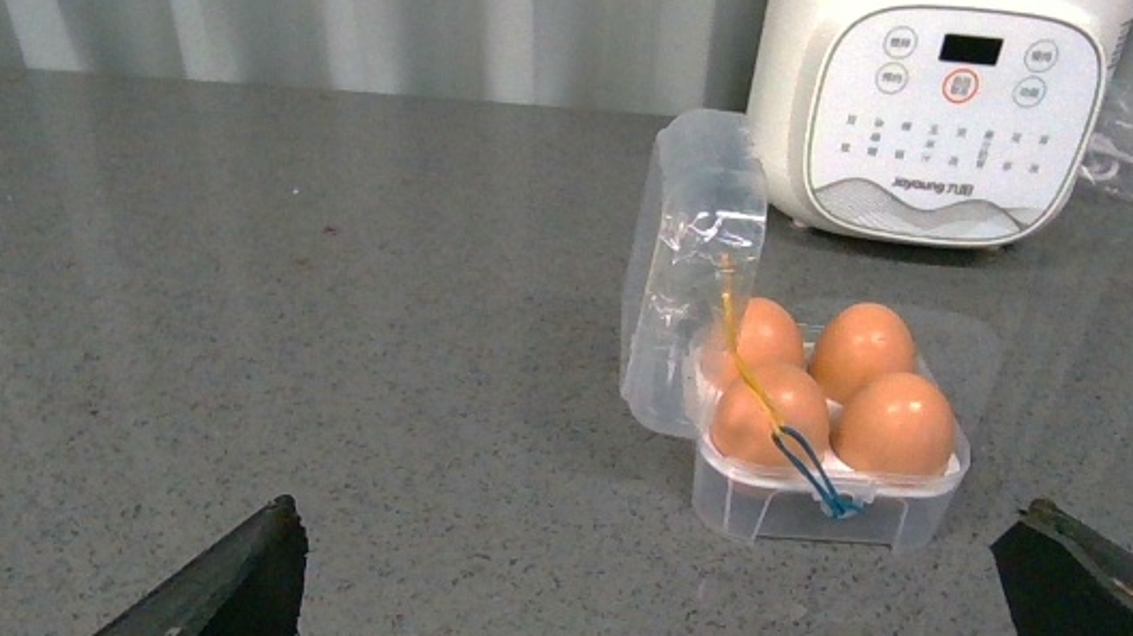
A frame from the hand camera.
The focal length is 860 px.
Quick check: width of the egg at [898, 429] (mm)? 40
